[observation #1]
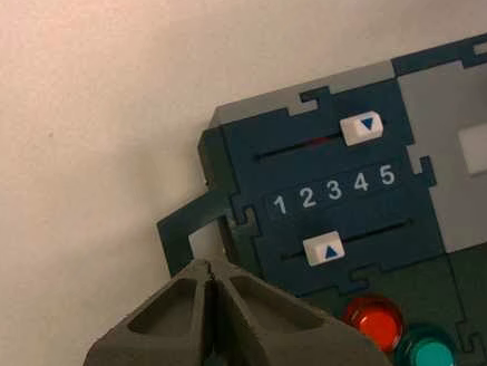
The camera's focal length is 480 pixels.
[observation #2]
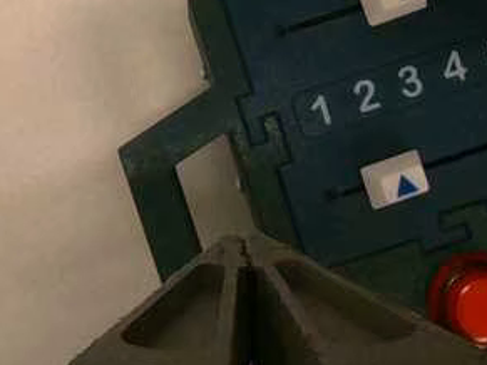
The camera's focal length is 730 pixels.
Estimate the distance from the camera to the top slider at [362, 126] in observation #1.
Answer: The distance between the lens and the top slider at [362, 126] in observation #1 is 25.5 cm.
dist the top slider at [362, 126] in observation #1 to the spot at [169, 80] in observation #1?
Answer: Measured in 3D, the distance from the top slider at [362, 126] in observation #1 to the spot at [169, 80] in observation #1 is 15.0 cm.
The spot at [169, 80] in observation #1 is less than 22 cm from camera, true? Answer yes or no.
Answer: no
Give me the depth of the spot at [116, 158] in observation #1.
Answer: From the lens, the spot at [116, 158] in observation #1 is about 33.6 cm away.
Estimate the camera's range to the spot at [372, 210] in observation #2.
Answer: The spot at [372, 210] in observation #2 sits 23.9 cm from the camera.
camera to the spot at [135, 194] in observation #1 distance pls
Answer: Seen from the camera, the spot at [135, 194] in observation #1 lies at a depth of 33.7 cm.
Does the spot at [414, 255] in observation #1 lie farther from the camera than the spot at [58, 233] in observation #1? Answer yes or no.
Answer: no
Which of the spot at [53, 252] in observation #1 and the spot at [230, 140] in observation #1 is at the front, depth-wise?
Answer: Of the spot at [53, 252] in observation #1 and the spot at [230, 140] in observation #1, nearest the camera position is the spot at [230, 140] in observation #1.
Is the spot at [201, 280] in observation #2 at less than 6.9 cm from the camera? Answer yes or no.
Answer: no
